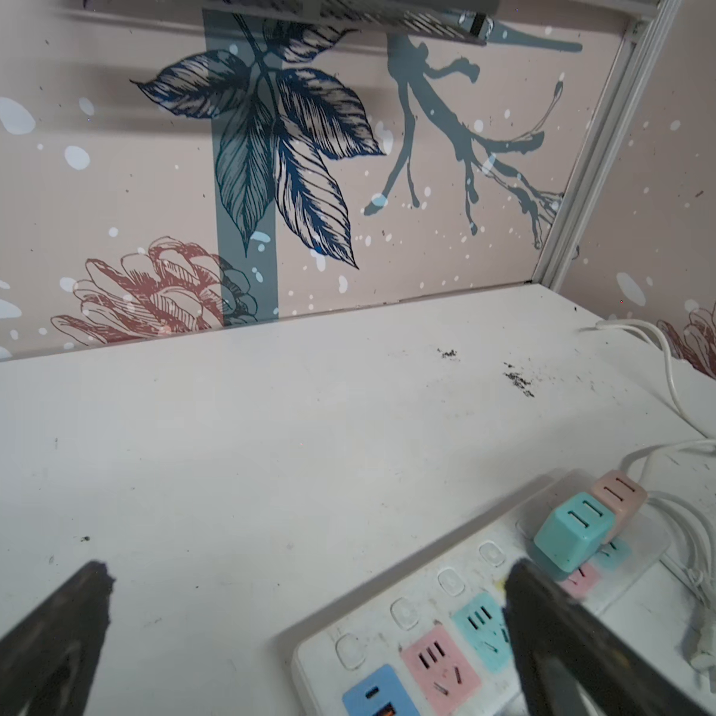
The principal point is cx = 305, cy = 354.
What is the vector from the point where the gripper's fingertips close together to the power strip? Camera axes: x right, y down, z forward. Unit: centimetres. [4.5, 12.0, 13.8]
